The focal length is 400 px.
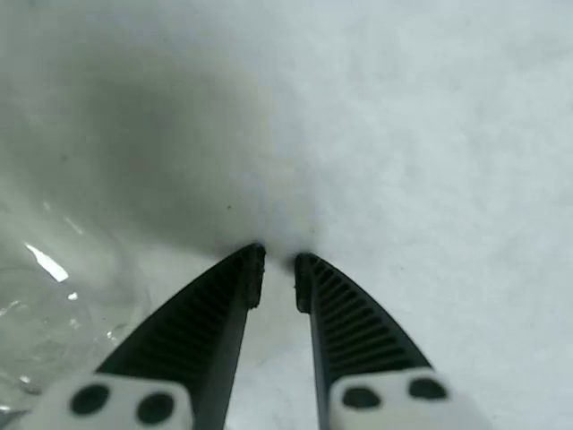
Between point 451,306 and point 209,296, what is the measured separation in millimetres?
89

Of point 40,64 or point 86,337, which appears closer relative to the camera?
point 40,64

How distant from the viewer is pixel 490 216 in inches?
4.76

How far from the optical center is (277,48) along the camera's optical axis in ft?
0.32

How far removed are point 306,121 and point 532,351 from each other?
12.8 cm

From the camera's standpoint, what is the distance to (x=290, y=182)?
11.9 cm

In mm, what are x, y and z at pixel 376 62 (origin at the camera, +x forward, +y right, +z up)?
(97, 19, 37)

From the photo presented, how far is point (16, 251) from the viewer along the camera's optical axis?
133mm

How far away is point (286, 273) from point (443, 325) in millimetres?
63

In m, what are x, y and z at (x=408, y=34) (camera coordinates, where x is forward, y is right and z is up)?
(0.093, 0.026, 0.041)

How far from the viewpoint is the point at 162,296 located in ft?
0.50

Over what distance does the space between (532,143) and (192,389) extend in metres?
0.10

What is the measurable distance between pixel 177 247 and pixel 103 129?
45 mm

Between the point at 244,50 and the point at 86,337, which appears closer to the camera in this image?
the point at 244,50

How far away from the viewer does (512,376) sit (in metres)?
0.17

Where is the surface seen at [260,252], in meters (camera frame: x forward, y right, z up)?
(0.131, -0.011, -0.012)

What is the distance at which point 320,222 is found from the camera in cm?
12.8

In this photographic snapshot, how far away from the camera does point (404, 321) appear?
152 mm

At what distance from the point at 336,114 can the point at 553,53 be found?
0.05 meters

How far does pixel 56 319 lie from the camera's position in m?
0.15
